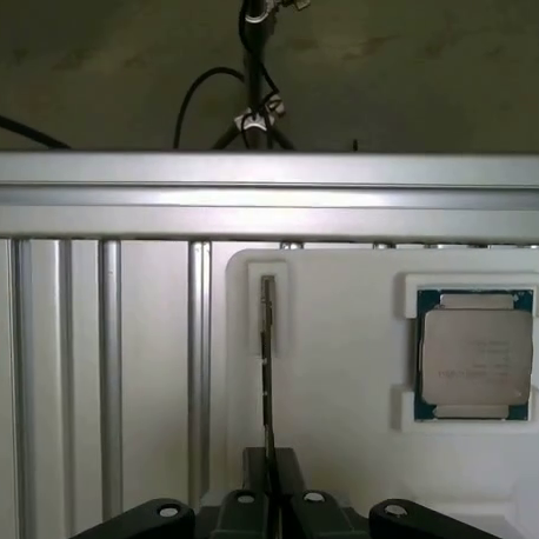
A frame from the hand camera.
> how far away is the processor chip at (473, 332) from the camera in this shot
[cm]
~18.1 cm
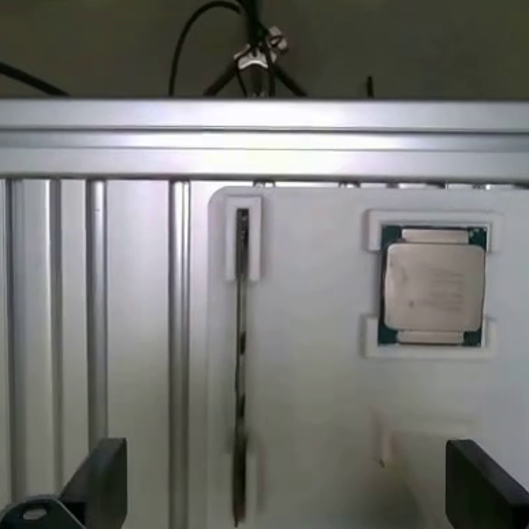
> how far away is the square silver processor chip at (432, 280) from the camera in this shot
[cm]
~23.0 cm
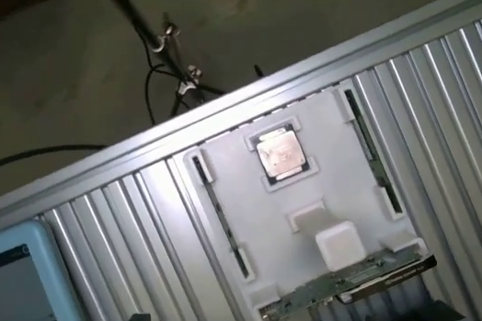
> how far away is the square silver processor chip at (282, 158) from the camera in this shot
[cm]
~37.5 cm
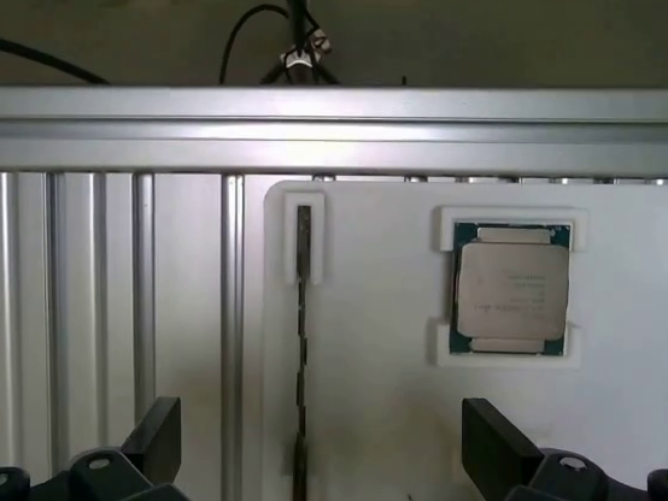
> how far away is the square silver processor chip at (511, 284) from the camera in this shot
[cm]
~18.5 cm
